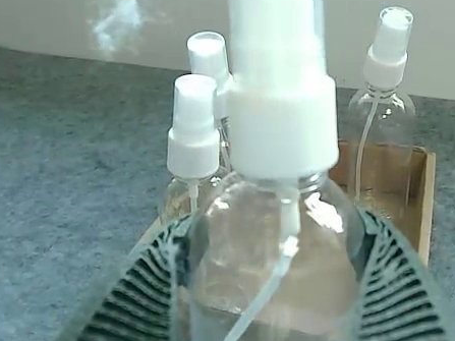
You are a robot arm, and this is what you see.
How wide should I open the fingers to get around the white spray top fitted near (384, 69)?
1.8 cm

Need to know how long the white spray top fitted near (384, 69) is before moving on.
4.5 cm

